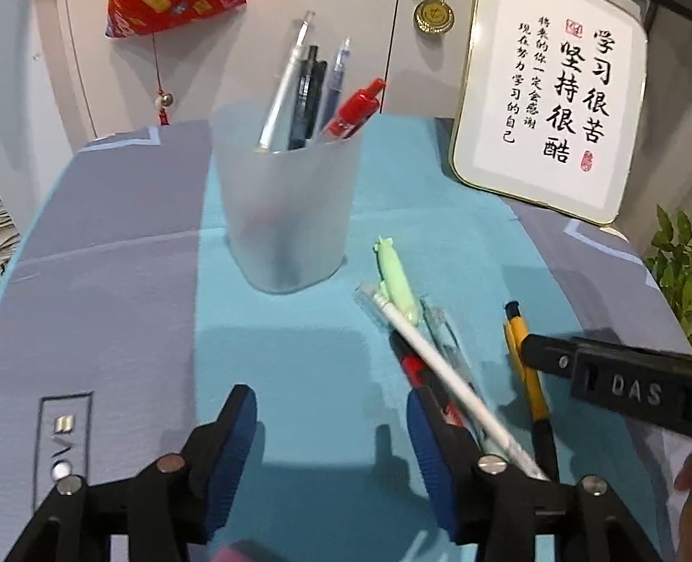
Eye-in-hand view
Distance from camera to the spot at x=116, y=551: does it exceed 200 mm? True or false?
False.
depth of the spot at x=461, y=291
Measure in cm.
From where the picture was taken, the spot at x=461, y=291 is about 22 cm away.
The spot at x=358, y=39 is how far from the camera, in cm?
The camera is separated from the spot at x=358, y=39 by 48 cm.
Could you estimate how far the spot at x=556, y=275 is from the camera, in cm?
The spot at x=556, y=275 appears at a camera distance of 24 cm.
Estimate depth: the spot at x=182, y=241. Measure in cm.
The spot at x=182, y=241 is at a depth of 23 cm.
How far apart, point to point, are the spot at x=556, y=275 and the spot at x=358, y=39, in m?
A string stretched from the spot at x=556, y=275 to the spot at x=358, y=39 would measure 0.46 m.
